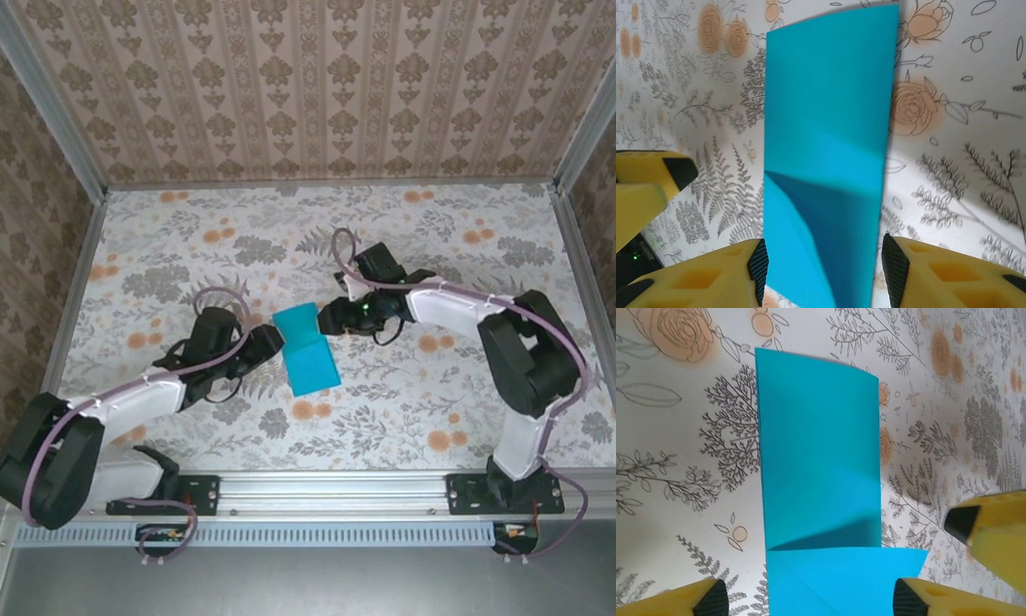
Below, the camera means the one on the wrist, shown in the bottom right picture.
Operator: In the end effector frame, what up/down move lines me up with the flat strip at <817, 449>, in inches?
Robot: Roughly 0.7 inches up.
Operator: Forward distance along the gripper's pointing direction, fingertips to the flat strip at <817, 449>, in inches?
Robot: About 3.6 inches along the axis.
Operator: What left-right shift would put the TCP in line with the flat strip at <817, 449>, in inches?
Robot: That's 0.2 inches right.
